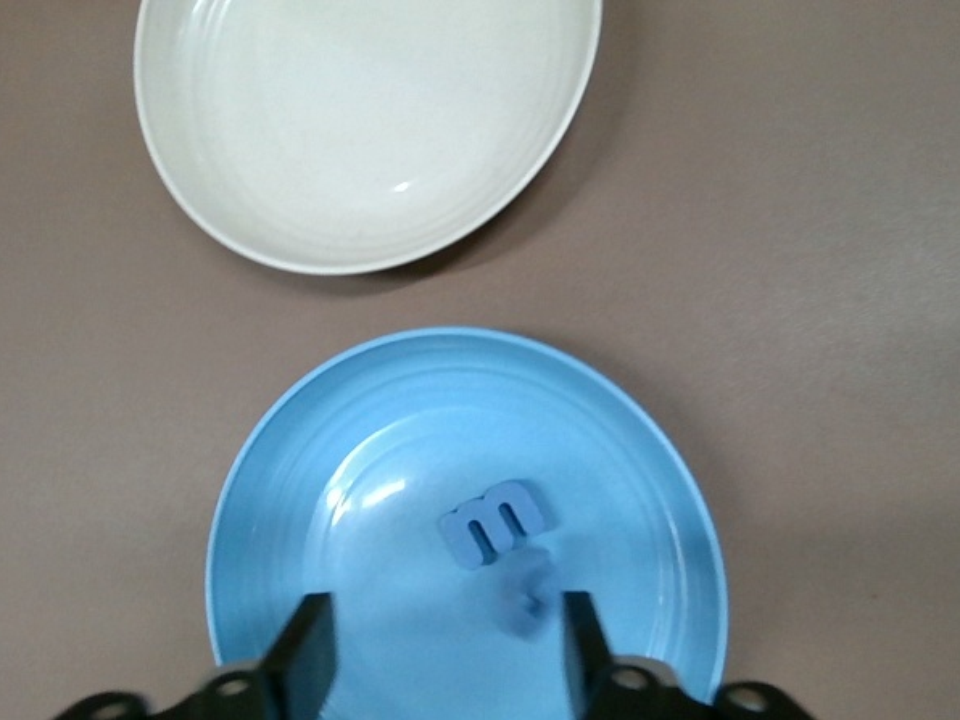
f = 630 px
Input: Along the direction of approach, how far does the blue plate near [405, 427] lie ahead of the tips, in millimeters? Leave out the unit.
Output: 107
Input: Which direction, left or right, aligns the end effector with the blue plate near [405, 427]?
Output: left
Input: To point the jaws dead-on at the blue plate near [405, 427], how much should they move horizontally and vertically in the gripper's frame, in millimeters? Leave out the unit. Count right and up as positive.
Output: -24, 31
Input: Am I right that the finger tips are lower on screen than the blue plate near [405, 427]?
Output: yes
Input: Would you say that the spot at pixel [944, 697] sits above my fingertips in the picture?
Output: no
